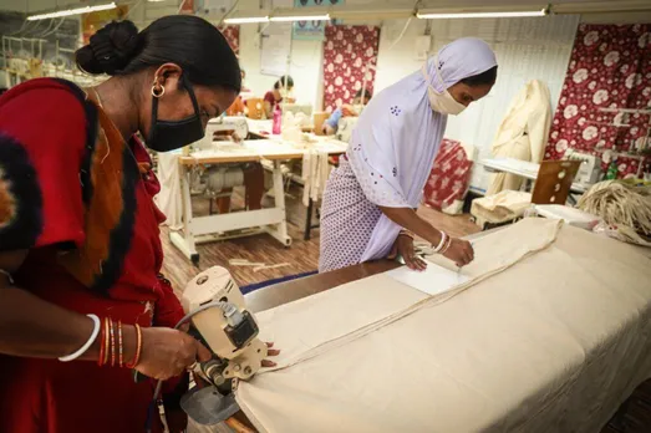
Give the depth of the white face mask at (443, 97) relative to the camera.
Maybe 5 feet.
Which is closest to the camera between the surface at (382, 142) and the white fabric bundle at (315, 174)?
It looks like the surface at (382, 142) is nearer.
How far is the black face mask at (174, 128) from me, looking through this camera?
Roughly 4 feet from the viewpoint.
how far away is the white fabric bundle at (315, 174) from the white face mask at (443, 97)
It's about 7 feet.
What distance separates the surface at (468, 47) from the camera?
Maybe 5 feet.
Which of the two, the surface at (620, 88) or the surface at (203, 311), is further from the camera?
Looks like the surface at (620, 88).
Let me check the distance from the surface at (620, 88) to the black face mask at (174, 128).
Close to 13 feet.
